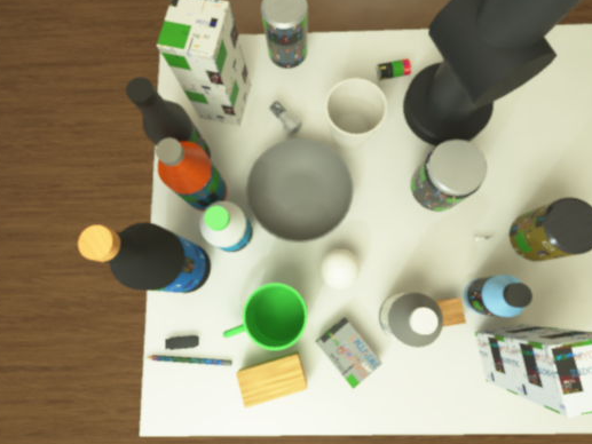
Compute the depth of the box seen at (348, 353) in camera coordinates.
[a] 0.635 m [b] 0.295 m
a
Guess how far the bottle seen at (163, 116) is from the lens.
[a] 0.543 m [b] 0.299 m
a
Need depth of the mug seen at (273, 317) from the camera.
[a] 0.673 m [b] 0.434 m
a
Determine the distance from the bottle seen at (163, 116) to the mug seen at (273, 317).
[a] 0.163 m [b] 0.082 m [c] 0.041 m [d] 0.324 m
d
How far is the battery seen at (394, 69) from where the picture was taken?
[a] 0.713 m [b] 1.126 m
a
